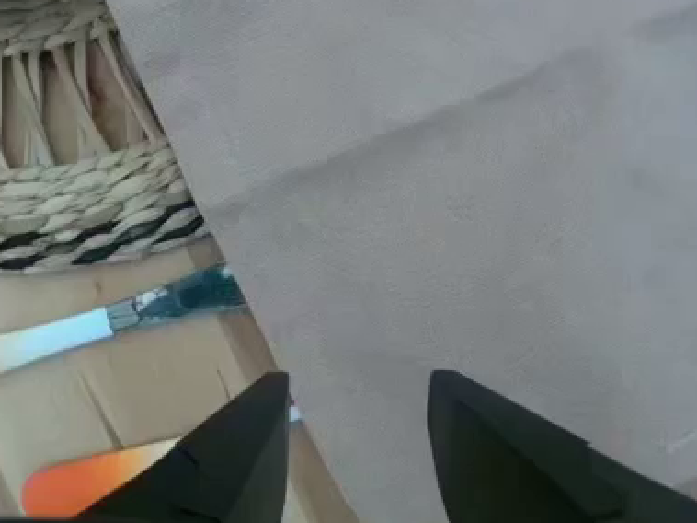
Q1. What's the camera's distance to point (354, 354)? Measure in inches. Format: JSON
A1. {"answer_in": 7.2}

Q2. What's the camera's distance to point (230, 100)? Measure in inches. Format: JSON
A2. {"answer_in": 6.9}

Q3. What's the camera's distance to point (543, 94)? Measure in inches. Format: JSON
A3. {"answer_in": 7.2}

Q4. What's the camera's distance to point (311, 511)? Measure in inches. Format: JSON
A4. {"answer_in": 7.4}

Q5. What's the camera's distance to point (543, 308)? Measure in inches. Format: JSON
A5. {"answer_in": 7.3}

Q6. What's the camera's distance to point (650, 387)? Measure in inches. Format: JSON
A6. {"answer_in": 7.3}

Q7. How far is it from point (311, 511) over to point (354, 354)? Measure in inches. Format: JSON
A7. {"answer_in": 2.1}

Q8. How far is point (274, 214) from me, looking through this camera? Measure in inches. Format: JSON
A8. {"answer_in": 7.0}

